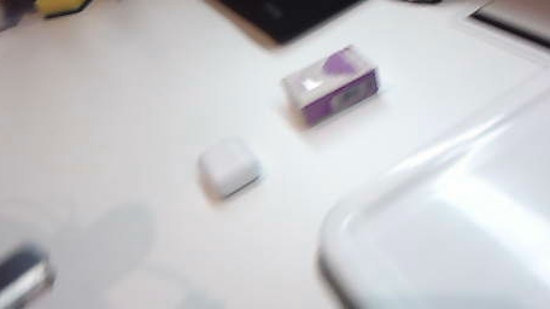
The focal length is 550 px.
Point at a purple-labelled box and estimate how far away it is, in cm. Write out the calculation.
Position in the image: (335, 82)
Endpoints: (292, 104), (372, 65)
Apparent span = √((372 - 292)² + (104 - 65)²) = 89 px
True span ≈ 7.7 cm
Distance from the camera = focal length × true span / apparent span = 550 × 7.7 / 89 = 47.6 cm
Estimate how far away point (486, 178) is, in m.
0.173
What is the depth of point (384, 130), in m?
0.446
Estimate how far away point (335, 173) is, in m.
0.426
